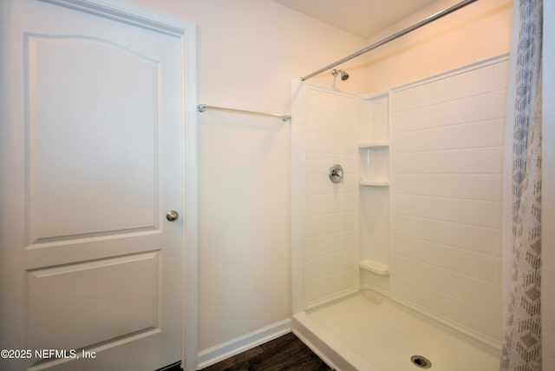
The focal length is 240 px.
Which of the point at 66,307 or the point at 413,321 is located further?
the point at 413,321

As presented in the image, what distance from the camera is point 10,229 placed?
111cm

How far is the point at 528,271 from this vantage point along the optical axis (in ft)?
2.69

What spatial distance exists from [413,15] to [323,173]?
55.5 inches

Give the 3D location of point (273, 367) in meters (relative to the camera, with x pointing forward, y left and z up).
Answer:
(1.50, 0.02, -1.12)

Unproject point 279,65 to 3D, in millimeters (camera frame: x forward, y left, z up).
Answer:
(1768, -16, 866)

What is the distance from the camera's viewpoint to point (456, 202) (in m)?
1.63

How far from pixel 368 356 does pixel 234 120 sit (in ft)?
5.56

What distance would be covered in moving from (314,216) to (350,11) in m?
1.59

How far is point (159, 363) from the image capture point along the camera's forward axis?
1446mm

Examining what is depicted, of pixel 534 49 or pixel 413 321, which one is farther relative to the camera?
pixel 413 321

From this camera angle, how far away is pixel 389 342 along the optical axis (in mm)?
1610

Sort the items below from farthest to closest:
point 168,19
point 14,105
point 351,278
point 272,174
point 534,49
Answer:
point 351,278 → point 272,174 → point 168,19 → point 14,105 → point 534,49

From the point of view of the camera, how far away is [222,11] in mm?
1532

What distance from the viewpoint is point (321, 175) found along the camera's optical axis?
6.42 feet

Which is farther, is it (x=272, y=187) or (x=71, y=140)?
(x=272, y=187)

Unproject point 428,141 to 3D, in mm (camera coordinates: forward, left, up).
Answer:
(1770, -1096, 320)

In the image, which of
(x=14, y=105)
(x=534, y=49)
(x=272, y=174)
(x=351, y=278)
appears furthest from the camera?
(x=351, y=278)

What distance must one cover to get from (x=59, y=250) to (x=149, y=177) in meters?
0.54

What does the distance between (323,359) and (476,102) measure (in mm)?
1877

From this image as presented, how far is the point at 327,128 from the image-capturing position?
78.1 inches

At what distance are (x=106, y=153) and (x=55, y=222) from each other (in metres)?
0.41

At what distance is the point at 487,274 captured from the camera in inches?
59.0
